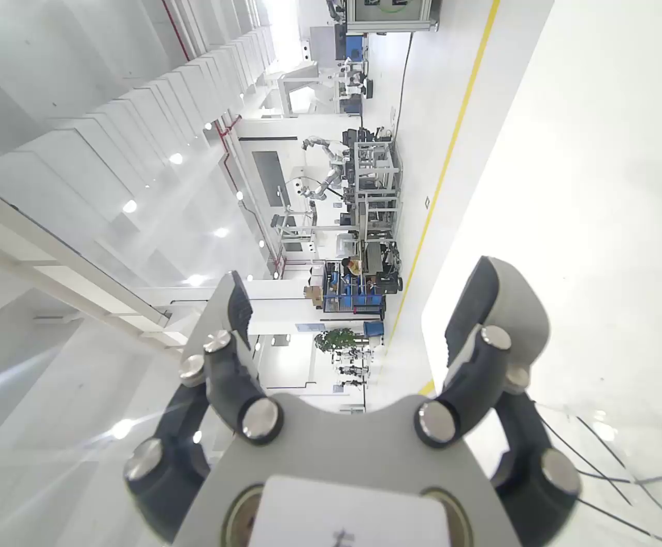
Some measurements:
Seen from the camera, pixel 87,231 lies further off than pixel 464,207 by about 1.1 metres.
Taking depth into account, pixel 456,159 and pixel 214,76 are 4.9 metres apart.
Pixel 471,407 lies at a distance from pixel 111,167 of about 4.1 metres.
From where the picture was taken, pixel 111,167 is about 2.9 metres away.
